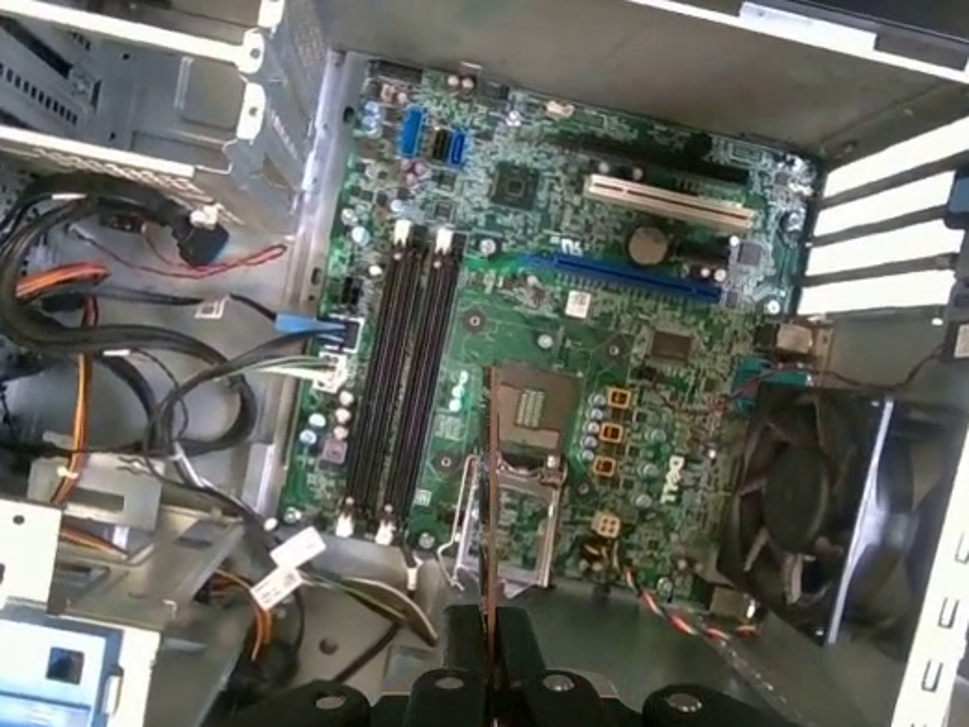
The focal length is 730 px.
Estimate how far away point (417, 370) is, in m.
0.373
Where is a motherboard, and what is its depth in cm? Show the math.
Position in the image: (564, 271)
Edge pixels: (324, 289), (738, 387)
Span in the image = sqrt((738 - 324)^2 + (387 - 289)^2) = 425 px
Physical span: about 22.4 cm
Distance from the camera = focal length * physical span / span in the image = 730 * 22.4 / 425 = 38.5 cm
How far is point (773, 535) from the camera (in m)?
0.302
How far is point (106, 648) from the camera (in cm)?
22.8
